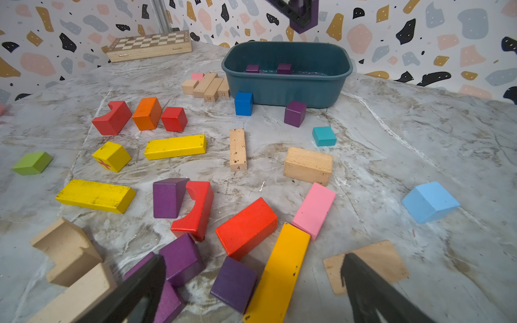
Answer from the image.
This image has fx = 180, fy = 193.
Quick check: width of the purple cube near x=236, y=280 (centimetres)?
3.2 centimetres.

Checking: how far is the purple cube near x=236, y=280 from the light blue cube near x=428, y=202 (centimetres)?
20.9 centimetres.

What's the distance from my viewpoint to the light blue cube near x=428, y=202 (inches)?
7.5 inches.

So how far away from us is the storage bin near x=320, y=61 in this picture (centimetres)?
42.0 centimetres.

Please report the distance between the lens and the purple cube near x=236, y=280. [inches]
6.1 inches.

